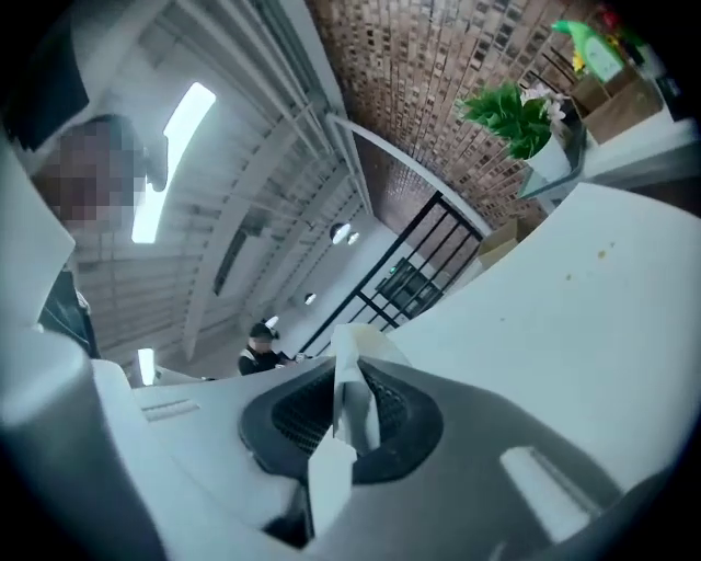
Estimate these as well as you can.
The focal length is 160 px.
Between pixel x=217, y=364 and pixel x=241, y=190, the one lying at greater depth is pixel x=217, y=364.
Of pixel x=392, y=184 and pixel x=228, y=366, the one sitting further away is pixel x=228, y=366.
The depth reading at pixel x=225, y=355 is 3.14 m.
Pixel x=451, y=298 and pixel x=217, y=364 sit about 4.52 m from each other.
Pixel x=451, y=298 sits 0.38 m from the camera.
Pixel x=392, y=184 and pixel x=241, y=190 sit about 2.25 m from each other.
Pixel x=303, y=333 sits 5.43 m from the camera.
